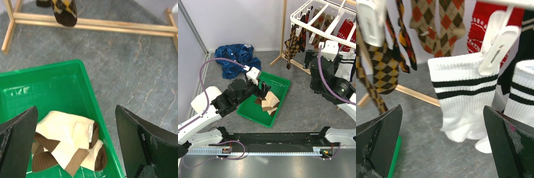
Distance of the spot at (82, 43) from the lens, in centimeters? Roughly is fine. 56 centimetres
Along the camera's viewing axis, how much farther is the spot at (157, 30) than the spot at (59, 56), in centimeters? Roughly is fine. 9 centimetres
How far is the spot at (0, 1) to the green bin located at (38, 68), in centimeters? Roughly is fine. 34 centimetres
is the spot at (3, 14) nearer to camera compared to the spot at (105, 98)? No
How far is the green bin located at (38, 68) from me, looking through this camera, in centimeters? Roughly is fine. 42 centimetres
